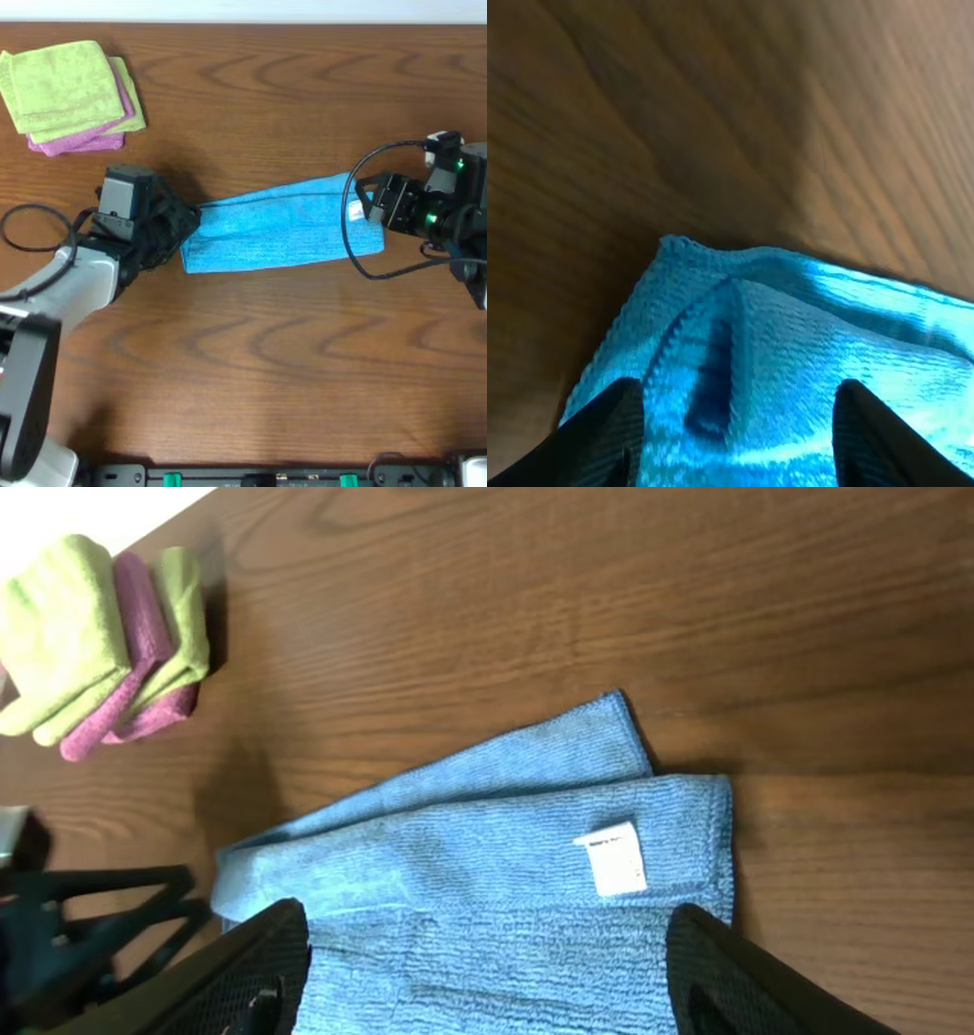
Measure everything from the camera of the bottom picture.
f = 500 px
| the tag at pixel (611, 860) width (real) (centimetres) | 2 |
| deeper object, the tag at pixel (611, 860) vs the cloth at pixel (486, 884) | cloth |
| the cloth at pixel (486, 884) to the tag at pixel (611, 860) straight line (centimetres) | 6 |
